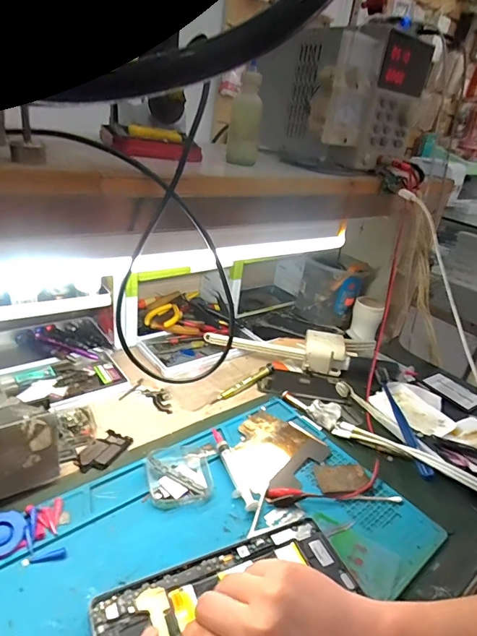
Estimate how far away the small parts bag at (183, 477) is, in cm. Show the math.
Edges: (148, 484), (210, 470)
Actual size ≈ 6.6 cm
Size in pixels = sqrt((210 - 148)^2 + (484 - 470)^2) = 64 px
Focal length ≈ 410 px
Distance from the camera = focal length * actual size / size in pixels = 410 * 6.6 / 64 = 42.3 cm
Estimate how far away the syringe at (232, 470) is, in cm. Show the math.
Edges: (212, 430), (255, 511)
Actual size ≈ 9.9 cm
Size in pixels = sqrt((255 - 212)^2 + (511 - 430)^2) = 92 px
Distance from the camera = focal length * actual size / size in pixels = 410 * 9.9 / 92 = 44.1 cm
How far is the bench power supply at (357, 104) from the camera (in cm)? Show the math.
Edges: (258, 66), (431, 66)
Actual size ≈ 23.3 cm
Size in pixels = 431 - 258 = 173 px
Distance from the camera = focal length * actual size / size in pixels = 410 * 23.3 / 173 = 55.2 cm
